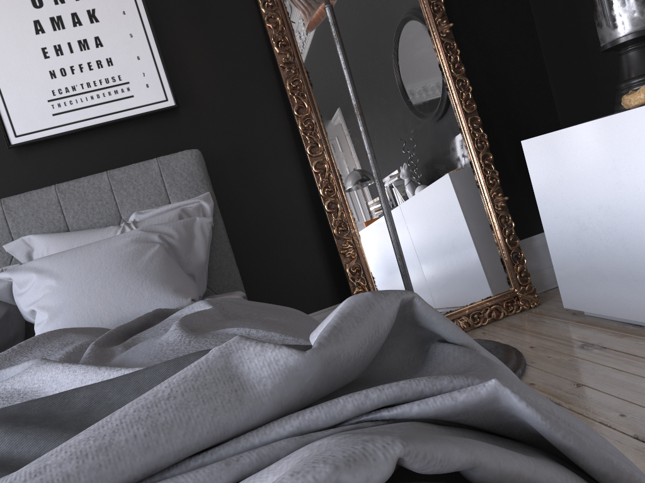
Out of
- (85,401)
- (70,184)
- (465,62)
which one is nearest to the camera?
(85,401)

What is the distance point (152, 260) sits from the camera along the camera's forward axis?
6.86 feet

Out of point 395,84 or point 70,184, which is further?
point 395,84

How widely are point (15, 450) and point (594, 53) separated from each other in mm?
3124

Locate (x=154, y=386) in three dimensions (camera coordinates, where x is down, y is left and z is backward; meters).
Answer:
(0.19, 0.24, -0.78)

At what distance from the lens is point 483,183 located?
300 centimetres

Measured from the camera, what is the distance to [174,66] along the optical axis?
2.76 metres

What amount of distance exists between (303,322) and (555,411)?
1178mm

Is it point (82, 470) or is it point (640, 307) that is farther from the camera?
point (640, 307)

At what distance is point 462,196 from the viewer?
9.82 feet

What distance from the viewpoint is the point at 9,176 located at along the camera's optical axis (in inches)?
102

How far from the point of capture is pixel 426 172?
2.95m

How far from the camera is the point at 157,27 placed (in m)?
2.74

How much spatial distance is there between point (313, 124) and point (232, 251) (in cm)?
77

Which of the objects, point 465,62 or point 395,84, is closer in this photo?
point 395,84

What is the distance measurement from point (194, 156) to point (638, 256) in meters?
1.96

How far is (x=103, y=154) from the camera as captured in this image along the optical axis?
8.82 ft

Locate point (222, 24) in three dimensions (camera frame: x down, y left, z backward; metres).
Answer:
(-1.15, 0.50, -2.81)

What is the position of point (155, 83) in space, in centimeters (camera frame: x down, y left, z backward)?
(-82, 81, -269)

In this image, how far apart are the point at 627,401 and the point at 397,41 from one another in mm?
2066

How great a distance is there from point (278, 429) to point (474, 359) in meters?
0.27

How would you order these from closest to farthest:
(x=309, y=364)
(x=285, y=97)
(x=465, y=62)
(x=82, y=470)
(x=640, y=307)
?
1. (x=82, y=470)
2. (x=309, y=364)
3. (x=640, y=307)
4. (x=285, y=97)
5. (x=465, y=62)

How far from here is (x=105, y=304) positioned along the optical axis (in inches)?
76.6
